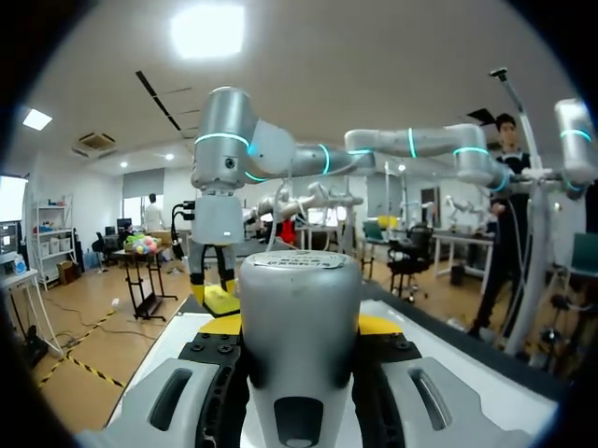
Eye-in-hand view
Prompt: Is the probe at (299, 337) set back farther from the camera than the surface at (437, 129)? Answer yes or no.
Response: no

Prompt: Which has the larger depth value, the surface at (315, 358) or the surface at (344, 234)?
Response: The surface at (344, 234) lies farther out.

Prompt: Of the two, the surface at (169, 137) and the surface at (184, 295), which is closest to the camera?
Response: Pretty sure it's the surface at (184, 295).

Prompt: Taking depth into account, what's the distance between the surface at (169, 137) and the probe at (299, 337)?
Response: 4.16 meters or so.

Prompt: I want to know how far the surface at (384, 134) is from the camera.
Response: That's 0.54 meters.

Prompt: What's the camera depth reading for the surface at (304, 90)?
Response: I'd say 2.07 meters.

Prompt: how far away is the surface at (384, 134) from the surface at (437, 129)
Response: About 0.18 meters.

